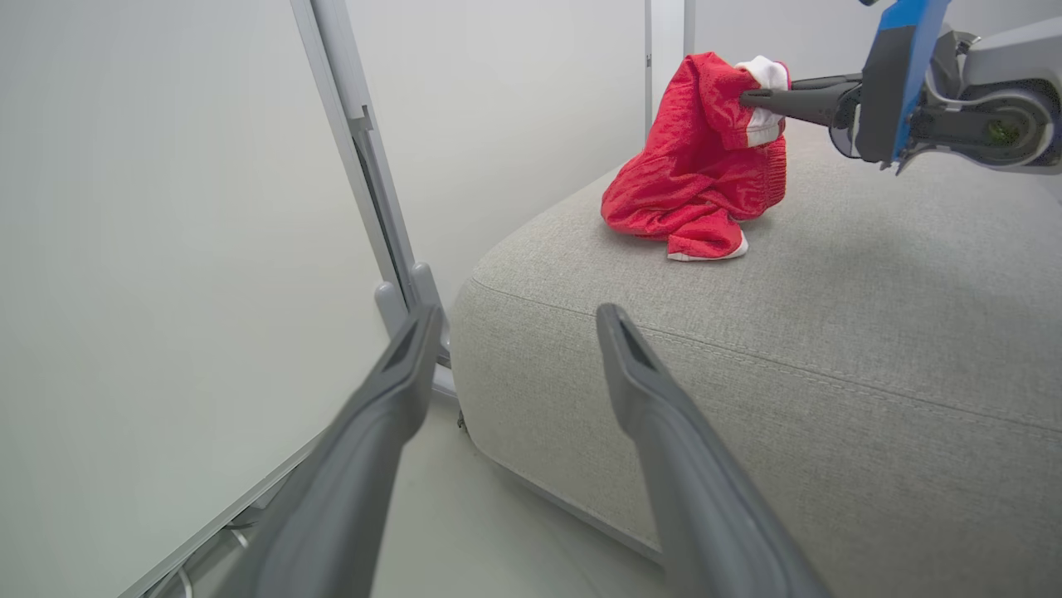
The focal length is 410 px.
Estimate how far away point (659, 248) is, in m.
0.36
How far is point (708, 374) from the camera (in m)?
0.27
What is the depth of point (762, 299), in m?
0.28
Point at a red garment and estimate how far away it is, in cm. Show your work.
Location: (702, 181)
Opposite edges: (654, 121), (781, 196)
Size in pixels = √((781 - 654)² + (196 - 121)²) = 147 px
True size ≈ 12.3 cm
Depth = focal length · true size / size in pixels = 410 · 12.3 / 147 = 34.3 cm
